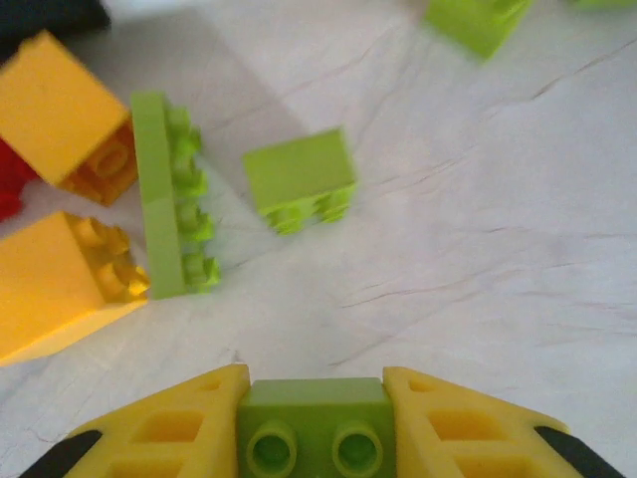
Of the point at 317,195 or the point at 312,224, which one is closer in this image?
the point at 317,195

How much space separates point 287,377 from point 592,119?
0.507 feet

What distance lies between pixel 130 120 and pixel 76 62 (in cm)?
2.4

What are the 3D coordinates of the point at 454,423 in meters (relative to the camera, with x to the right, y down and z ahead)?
(0.026, 0.033, 0.071)

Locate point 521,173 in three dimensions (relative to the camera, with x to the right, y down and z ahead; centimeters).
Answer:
(8.0, -2.6, 15.0)

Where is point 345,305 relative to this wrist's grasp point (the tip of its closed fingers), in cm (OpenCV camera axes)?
(1.1, -1.2, 4.9)

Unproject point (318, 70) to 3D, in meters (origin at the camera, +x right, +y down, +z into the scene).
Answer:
(0.002, -0.067, 0.154)

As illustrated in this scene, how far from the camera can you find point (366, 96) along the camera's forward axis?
0.501 ft

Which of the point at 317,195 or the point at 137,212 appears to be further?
the point at 137,212

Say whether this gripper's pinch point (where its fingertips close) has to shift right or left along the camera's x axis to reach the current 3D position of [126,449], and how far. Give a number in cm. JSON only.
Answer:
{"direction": "left", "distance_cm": 2.9}

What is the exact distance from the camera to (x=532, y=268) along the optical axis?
145 millimetres

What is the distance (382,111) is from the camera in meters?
0.15

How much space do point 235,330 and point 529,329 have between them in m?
0.11

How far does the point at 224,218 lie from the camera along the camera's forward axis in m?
0.14

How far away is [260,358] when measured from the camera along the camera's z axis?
0.456ft

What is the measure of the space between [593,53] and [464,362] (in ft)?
0.44

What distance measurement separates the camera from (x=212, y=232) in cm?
14.4

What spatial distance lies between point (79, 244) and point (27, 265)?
0.01 m

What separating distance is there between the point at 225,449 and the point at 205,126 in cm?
12.1

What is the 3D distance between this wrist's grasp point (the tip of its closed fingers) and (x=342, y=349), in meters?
0.05

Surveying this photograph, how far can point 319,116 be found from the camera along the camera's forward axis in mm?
151

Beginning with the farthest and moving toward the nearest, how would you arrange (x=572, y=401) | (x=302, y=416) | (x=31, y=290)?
1. (x=572, y=401)
2. (x=31, y=290)
3. (x=302, y=416)

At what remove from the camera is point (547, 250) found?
0.478 ft

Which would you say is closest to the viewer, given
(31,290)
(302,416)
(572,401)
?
(302,416)

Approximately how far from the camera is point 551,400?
5.45 inches

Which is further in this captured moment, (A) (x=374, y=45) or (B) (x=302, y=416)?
(A) (x=374, y=45)

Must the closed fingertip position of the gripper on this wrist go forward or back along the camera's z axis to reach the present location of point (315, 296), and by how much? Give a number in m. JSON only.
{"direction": "forward", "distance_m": 0.049}
